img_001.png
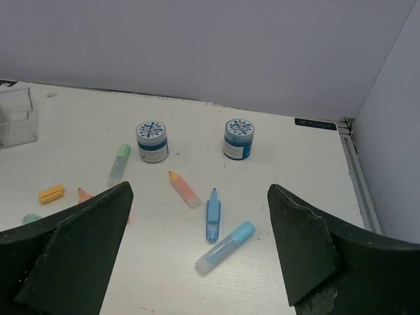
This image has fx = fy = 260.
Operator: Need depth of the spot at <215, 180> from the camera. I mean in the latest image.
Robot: The depth at the spot at <215, 180> is 53.9 centimeters.
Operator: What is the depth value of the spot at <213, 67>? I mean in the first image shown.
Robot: The distance between the lens and the spot at <213, 67> is 70.6 centimeters.
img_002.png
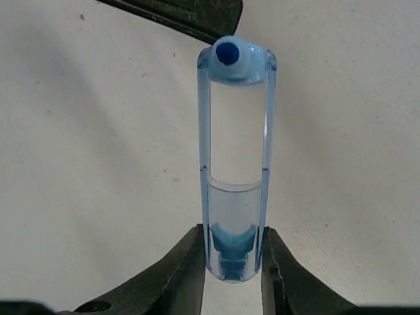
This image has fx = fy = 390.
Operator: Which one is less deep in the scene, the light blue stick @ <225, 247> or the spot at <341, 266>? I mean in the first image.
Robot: For the light blue stick @ <225, 247> versus the spot at <341, 266>, closer to the camera is the spot at <341, 266>.
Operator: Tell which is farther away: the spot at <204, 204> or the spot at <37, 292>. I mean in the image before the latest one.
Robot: Looking at the spot at <204, 204> and the spot at <37, 292>, the one further back is the spot at <204, 204>.
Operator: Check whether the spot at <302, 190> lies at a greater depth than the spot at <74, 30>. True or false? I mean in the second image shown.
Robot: false
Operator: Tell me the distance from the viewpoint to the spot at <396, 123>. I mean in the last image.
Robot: From the lens, the spot at <396, 123> is about 34.2 centimeters away.
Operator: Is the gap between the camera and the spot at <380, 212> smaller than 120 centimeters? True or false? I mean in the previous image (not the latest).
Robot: true
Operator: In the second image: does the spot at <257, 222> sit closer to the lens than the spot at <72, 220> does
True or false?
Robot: true
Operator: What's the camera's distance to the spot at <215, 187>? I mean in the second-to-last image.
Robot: Relative to the camera, the spot at <215, 187> sits at a depth of 52.4 centimeters.
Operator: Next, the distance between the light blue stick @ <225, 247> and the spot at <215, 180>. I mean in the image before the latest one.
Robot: Between the light blue stick @ <225, 247> and the spot at <215, 180>, the distance is 15.6 centimeters.
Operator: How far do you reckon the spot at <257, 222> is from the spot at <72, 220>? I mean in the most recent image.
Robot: Measured in 3D, the distance from the spot at <257, 222> to the spot at <72, 220> is 26.0 centimeters.
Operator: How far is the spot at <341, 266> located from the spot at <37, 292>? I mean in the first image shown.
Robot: Between the spot at <341, 266> and the spot at <37, 292>, the distance is 8.3 centimeters.
